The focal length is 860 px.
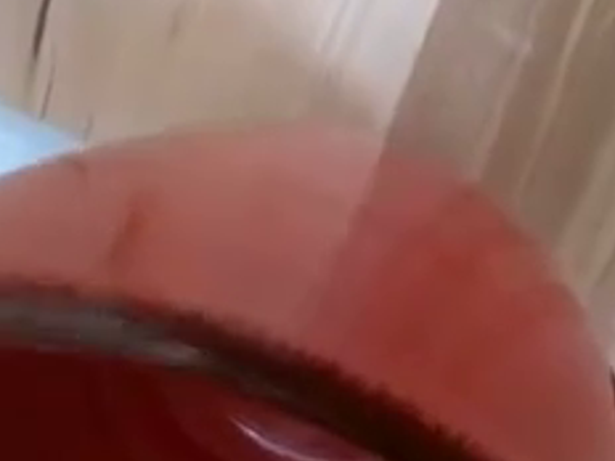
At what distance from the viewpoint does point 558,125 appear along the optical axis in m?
0.140

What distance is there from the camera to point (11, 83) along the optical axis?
15.4 centimetres

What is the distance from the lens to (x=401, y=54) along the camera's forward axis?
141mm

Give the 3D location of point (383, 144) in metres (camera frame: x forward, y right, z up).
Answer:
(0.146, 0.013, 0.014)

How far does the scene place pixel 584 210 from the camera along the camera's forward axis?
0.143 metres

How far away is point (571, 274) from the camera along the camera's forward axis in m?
0.146

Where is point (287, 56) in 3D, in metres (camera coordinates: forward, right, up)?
(0.145, -0.002, 0.028)

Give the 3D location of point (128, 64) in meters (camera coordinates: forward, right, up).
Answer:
(0.150, -0.027, 0.027)

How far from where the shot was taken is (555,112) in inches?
5.47

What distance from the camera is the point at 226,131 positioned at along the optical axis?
0.150 metres

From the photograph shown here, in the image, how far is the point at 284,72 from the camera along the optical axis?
14.6 cm

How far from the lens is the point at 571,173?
14.1 centimetres
